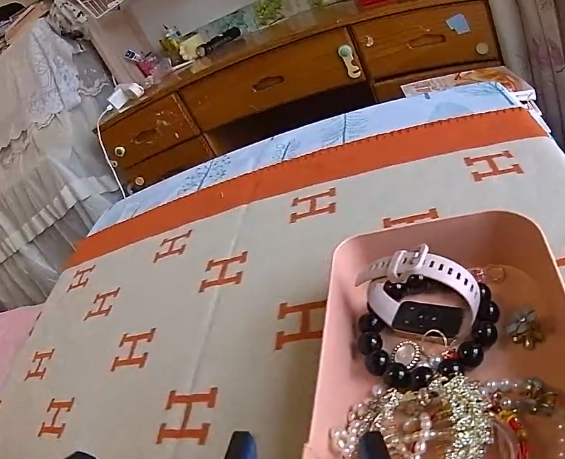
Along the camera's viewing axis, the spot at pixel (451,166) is 36.9 cm out.
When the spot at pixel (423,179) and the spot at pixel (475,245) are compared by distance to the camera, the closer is the spot at pixel (475,245).
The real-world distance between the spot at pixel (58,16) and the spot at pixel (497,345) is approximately 157.4 cm.
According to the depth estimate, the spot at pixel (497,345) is 21.0 cm from the camera.
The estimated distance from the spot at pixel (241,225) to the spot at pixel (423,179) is 18.8 cm.
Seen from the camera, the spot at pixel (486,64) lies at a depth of 89.7 cm.
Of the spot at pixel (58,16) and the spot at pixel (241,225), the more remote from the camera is the spot at pixel (58,16).
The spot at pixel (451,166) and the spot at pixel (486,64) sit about 72.3 cm from each other.
